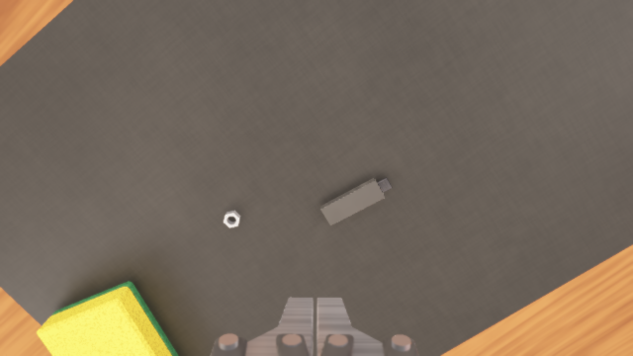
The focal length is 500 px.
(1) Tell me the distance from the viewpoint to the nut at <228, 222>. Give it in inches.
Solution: About 13.4 inches from the camera.
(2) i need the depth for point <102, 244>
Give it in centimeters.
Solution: The camera is 34.9 centimeters from point <102, 244>.
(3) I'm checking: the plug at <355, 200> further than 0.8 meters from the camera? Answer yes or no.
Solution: No.
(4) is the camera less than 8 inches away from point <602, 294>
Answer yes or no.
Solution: No.
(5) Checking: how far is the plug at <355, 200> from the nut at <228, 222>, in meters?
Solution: Somewhere around 0.087 meters.
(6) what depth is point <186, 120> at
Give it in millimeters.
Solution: 320 millimeters from the camera.
